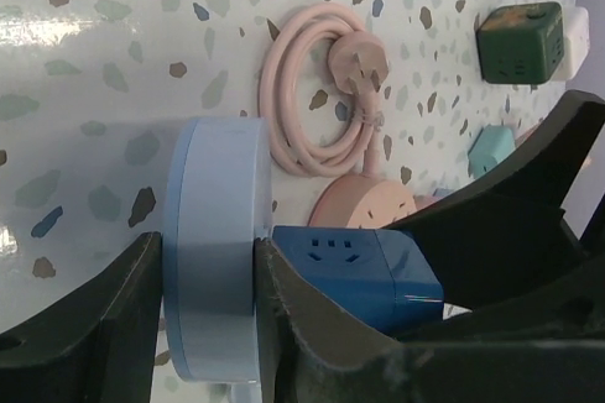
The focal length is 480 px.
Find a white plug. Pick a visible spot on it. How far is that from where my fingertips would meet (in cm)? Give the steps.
Where the fingertips would meet: pixel (207, 243), depth ≈ 14.8 cm
White plug: pixel (574, 16), depth ≈ 47.5 cm
Forward = object depth − fingertip depth = 47.5 − 14.8 = 32.7 cm
Right of the fingertips ≈ 34.7 cm
Down from the fingertips ≈ -17.1 cm
Distance = √(forward² + right² + down²) = √(32.7² + 34.7² + (-17.1)²) = 50.7 cm
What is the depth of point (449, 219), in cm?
20.0
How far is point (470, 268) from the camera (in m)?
0.206
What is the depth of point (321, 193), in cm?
32.5
